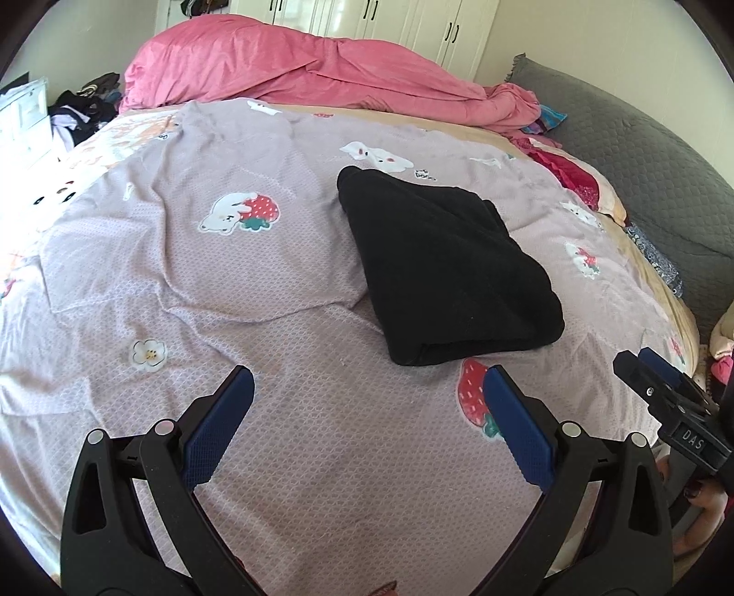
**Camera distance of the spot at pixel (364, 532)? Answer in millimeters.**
120 mm

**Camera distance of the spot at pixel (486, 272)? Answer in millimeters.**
224 mm

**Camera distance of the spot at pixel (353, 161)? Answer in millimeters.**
434 mm

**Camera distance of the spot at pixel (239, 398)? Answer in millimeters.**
93 mm

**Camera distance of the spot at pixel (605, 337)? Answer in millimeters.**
283 mm

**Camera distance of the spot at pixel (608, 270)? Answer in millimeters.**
424 mm

